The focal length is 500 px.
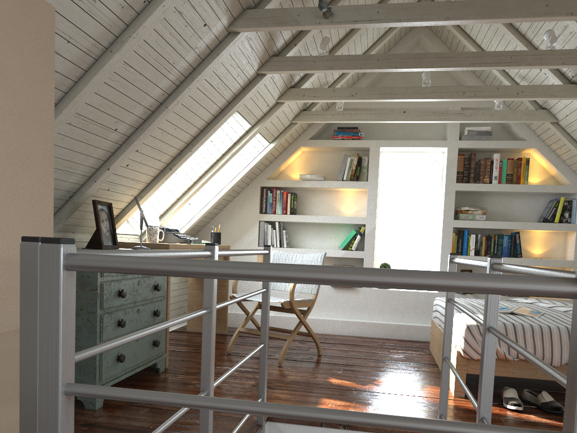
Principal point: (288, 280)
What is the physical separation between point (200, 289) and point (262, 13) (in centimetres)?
260

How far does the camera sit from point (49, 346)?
64 cm

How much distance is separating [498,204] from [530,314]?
76.2 inches

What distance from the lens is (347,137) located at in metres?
4.64

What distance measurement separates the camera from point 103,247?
2.61 metres

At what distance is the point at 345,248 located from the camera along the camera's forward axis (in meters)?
4.92

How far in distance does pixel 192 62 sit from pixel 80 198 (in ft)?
3.09

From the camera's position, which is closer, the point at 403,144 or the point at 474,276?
the point at 474,276

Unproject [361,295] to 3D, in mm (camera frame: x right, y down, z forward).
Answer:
(695, 140, 4720)

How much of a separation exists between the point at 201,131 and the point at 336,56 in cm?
95

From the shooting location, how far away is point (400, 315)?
4.67m

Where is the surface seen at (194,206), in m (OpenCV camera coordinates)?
(-0.84, -0.67, 4.45)

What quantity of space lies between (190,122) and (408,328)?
273 centimetres

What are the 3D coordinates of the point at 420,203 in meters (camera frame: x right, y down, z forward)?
(1.31, -0.77, 4.92)

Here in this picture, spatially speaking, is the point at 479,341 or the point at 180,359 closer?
the point at 479,341

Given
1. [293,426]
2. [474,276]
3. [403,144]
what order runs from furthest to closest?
[403,144]
[293,426]
[474,276]

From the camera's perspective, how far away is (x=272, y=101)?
3581 mm

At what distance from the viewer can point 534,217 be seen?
4.59 m

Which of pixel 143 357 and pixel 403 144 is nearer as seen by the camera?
pixel 143 357

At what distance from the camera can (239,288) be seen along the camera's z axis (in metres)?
4.93

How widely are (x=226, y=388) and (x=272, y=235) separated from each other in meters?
2.29

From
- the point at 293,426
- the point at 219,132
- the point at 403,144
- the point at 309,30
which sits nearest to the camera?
the point at 293,426

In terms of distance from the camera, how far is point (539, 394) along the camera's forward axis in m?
2.71
